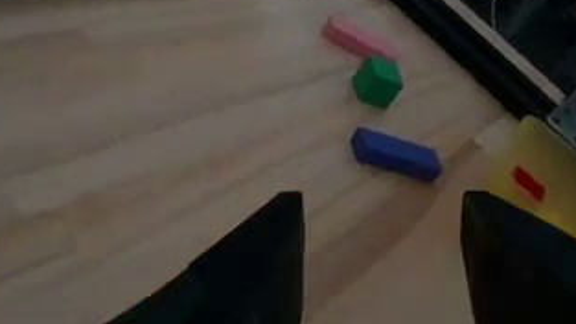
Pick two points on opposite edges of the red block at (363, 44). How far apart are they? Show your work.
True size ≈ 7.5 cm
Endpoints: (325, 22), (391, 60)
Size in pixels = √((391 - 325)² + (60 - 22)²) = 76 px
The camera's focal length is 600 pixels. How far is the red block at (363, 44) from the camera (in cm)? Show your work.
Depth = focal length × true size / size in pixels = 600 × 7.5 / 76 = 59.2 cm
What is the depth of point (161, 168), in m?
0.34
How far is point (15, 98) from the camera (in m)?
0.33
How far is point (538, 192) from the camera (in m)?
0.51
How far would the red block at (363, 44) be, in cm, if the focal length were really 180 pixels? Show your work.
Depth = focal length × true size / size in pixels = 180 × 7.5 / 76 = 17.8 cm
